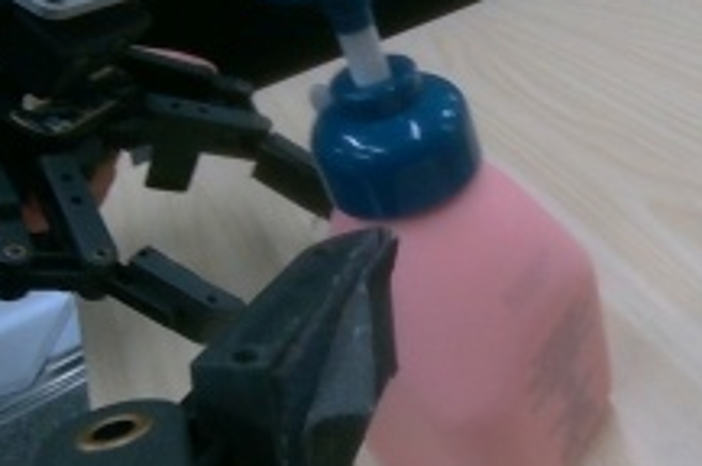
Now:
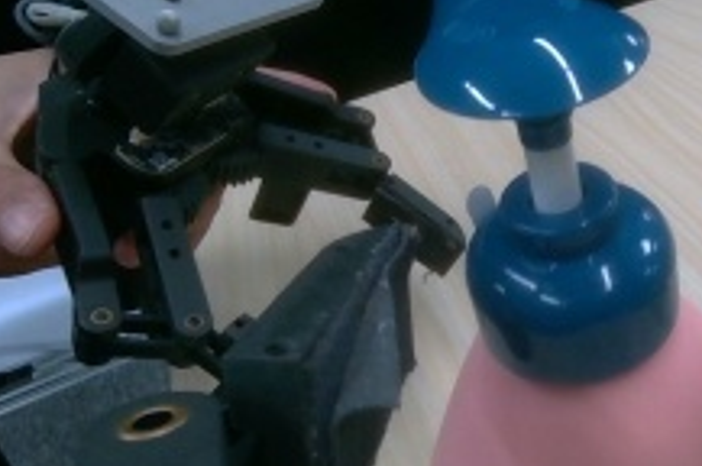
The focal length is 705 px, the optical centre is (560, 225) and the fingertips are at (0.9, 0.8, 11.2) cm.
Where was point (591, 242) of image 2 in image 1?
[399, 105]
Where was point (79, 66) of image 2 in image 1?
out of view
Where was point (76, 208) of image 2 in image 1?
out of view
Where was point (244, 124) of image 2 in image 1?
[130, 93]
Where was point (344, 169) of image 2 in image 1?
[229, 132]
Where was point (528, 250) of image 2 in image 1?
[351, 115]
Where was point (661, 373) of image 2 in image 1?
[470, 211]
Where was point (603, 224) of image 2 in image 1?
[406, 90]
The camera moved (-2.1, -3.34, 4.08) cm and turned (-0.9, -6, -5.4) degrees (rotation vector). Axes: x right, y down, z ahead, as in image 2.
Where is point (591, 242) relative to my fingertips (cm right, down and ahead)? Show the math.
Match in image 1: (399, 105)
Lens distortion: small
Without the rotation = (399, 105) rotated by (0.9, 6, 5.4) degrees = (487, 85)
Shift in y = 85 - 242 = -157 px
Pixels from centre = 85 - 225 = -140 px
Depth = (focal length * move down - pixels from centre * move ahead) / shift = (705 * (-3.34) - (-140) * 4.08) / (-157) = (-2354.7 - (-571.2)) / (-157) = -1783.5 / (-157) = 11.4 cm
Right of the camera = (x - centre x) * depth / focal length = (591 - 560) * 11.4 / 705 = 0.5 cm
Down from the camera = (y - centre y) * depth / focal length = (242 - 225) * 11.4 / 705 = 0.3 cm
From the fingertips = (right, down, depth) - fingertips = (0.5, 0.3, 11.4) - (0.9, 0.8, 11.2) = (-0.4, -0.5, 0.2) cm
If I closed now, would that point be between the fingertips? yes
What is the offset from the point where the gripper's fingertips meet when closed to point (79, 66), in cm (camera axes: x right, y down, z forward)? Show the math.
Match in image 1: out of view, so can't triangulate
Depth ≈ 20.1 cm
Right of the camera ≈ -13.9 cm
Down from the camera ≈ -4.6 cm
From the fingertips = (right, down, depth) - fingertips = (-13.9, -4.6, 20.1) - (0.9, 0.8, 11.2) = (-14.8, -5.4, 8.9) cm
If I closed now, would that point be between the fingertips? no
